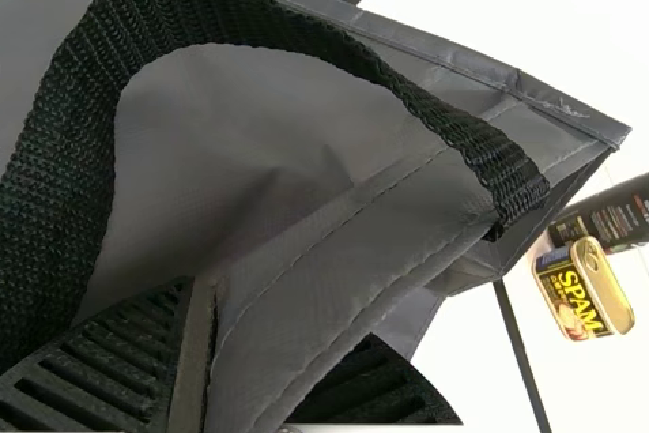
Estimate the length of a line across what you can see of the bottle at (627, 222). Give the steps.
Physical span: about 6.1 cm
Edges: (617, 185), (634, 245)
Apparent span = sqrt((634 - 617)^2 + (245 - 185)^2) = 62 px
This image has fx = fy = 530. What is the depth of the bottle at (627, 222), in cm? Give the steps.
Depth = focal length * physical span / apparent span = 530 * 6.1 / 62 = 52.1 cm
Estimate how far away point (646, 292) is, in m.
0.632
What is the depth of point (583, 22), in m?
0.528
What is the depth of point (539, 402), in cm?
48.0
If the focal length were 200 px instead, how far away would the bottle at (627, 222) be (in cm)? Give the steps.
Depth = focal length * physical span / apparent span = 200 * 6.1 / 62 = 19.7 cm
